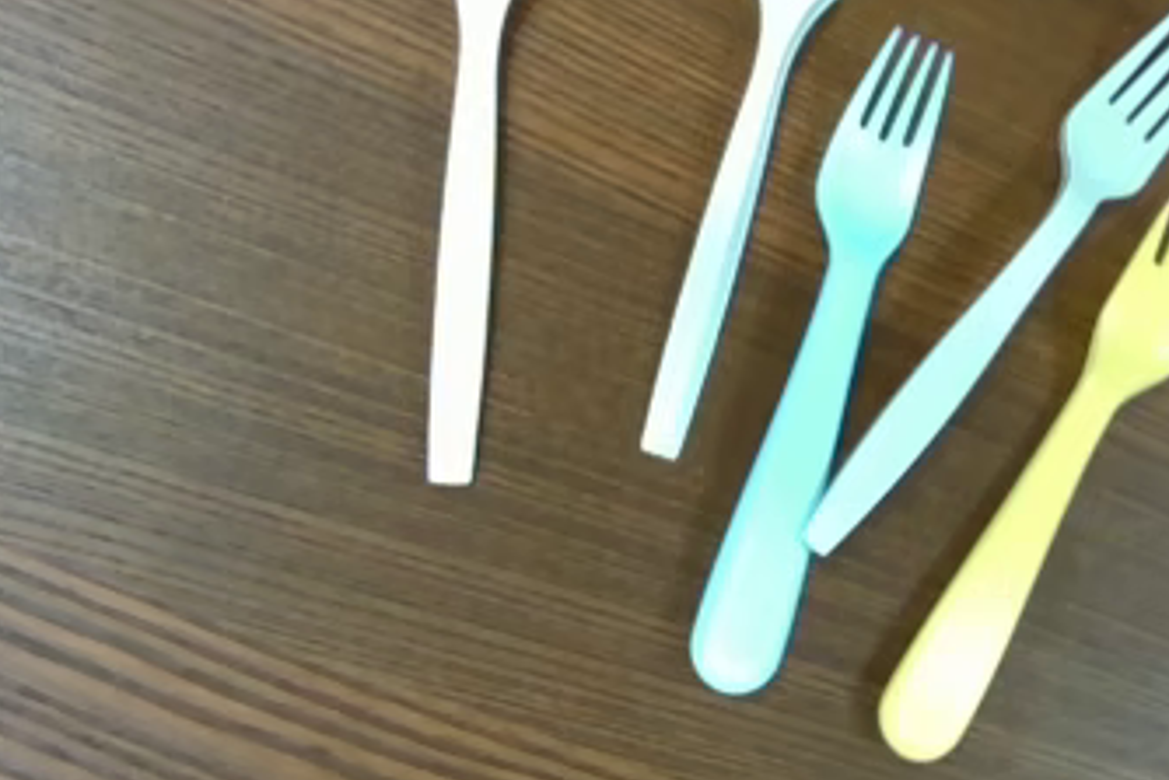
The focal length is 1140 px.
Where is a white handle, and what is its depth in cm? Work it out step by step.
Position in the image: (719, 250)
Endpoints: (651, 451), (791, 11)
Apparent size = √((791 − 651)² + (451 − 11)²) = 462 px
Physical size ≈ 11.1 cm
Distance from the camera = focal length × physical size ÷ apparent size = 1140 × 11.1 ÷ 462 = 27.4 cm
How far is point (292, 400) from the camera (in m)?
0.24
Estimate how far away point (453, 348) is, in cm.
24.6
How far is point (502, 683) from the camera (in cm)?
24.8
